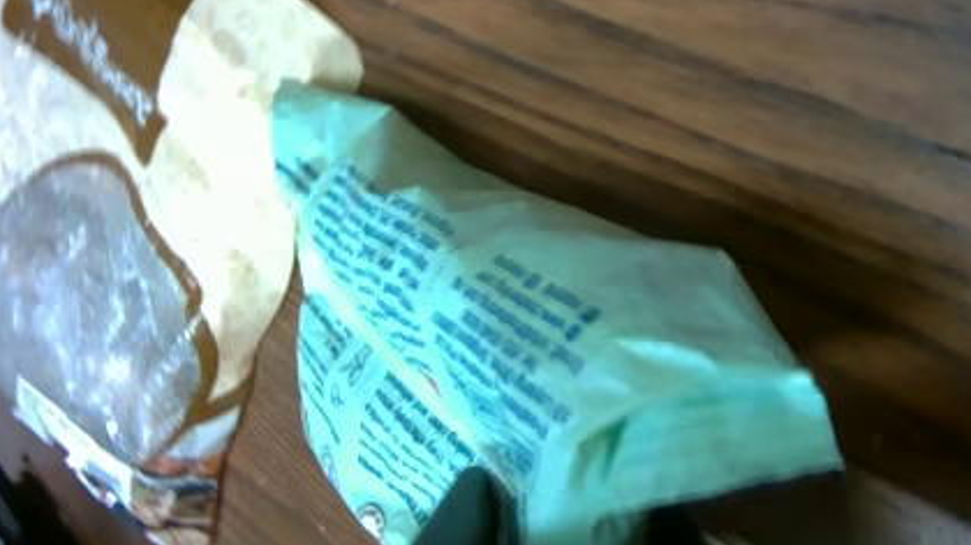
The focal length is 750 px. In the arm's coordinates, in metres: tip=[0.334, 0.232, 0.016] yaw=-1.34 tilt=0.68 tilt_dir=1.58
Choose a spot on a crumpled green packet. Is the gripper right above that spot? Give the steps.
Crumpled green packet: pixel (519, 333)
Going straight down, the gripper lands at: (687, 427)
Gap right in the picture ≈ -0.006 m
Gap up in the picture ≈ 0.024 m
Picture right, in the arm's axes = (cos(yaw), sin(yaw)) = (cos(-1.34), sin(-1.34)) = (0.229, -0.973)
Picture up, in the arm's axes = (-sin(yaw), cos(yaw)) = (0.973, 0.229)
Move = gap right × picture right + gap up × picture up = -0.006 × (0.229, -0.973) + 0.024 × (0.973, 0.229) = (0.022, 0.011) m
New position = tip + move = (0.334, 0.232) + (0.022, 0.011) = (0.356, 0.243) m
Length of the move = √(0.022² + 0.011²) = 0.025 m
Lined up (within 0.02 m)? 0.025 ≥ 0.02, so no
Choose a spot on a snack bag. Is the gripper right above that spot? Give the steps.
Snack bag: pixel (79, 192)
Going straight down, the gripper lands at: (687, 427)
Gap right in the picture ≈ -0.178 m
Gap up in the picture ≈ 0.014 m
Picture right, in the arm's axes = (cos(yaw), sin(yaw)) = (cos(-1.34), sin(-1.34)) = (0.229, -0.973)
Picture up, in the arm's axes = (-sin(yaw), cos(yaw)) = (0.973, 0.229)
Move = gap right × picture right + gap up × picture up = -0.178 × (0.229, -0.973) + 0.014 × (0.973, 0.229) = (-0.027, 0.176) m
New position = tip + move = (0.334, 0.232) + (-0.027, 0.176) = (0.307, 0.408) m
Length of the move = √((-0.027)² + 0.176²) = 0.178 m
Lined up (within 0.02 m)? 0.178 ≥ 0.02, so no
